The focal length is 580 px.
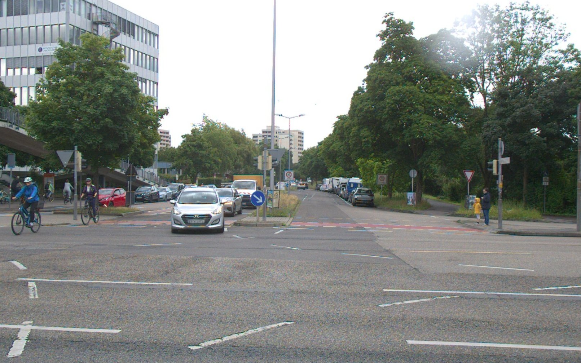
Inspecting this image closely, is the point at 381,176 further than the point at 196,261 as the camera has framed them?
Yes

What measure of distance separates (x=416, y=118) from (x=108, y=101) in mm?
22508

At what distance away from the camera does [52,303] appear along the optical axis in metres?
6.90

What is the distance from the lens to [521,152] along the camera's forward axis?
38.2m

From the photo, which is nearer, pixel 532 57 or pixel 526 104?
pixel 526 104

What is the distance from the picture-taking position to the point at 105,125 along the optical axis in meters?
29.2

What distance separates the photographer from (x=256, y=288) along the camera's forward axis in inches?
328

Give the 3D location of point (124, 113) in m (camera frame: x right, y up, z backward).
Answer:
(-8.60, 3.37, -29.92)

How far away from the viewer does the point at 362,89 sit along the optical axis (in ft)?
158

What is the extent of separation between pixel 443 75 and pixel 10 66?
197 ft

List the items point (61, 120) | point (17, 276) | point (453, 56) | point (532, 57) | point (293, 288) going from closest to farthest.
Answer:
point (293, 288) < point (17, 276) < point (61, 120) < point (532, 57) < point (453, 56)

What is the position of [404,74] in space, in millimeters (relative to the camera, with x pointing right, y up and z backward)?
(8590, 7686, -43973)

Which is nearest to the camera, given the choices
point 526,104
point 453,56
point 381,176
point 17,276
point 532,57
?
point 17,276

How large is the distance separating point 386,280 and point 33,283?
5.30m

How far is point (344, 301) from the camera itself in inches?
287

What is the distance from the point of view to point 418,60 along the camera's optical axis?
44732 mm

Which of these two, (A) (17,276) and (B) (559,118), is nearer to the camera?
(A) (17,276)

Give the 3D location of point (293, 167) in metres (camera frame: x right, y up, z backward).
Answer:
(0.28, 1.30, -56.01)

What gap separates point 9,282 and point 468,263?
8.13 meters

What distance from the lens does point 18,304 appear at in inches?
267

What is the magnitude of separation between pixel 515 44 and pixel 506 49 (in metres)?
0.99

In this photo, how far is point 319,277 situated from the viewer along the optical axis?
9.36 metres

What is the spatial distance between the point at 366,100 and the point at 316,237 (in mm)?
29309
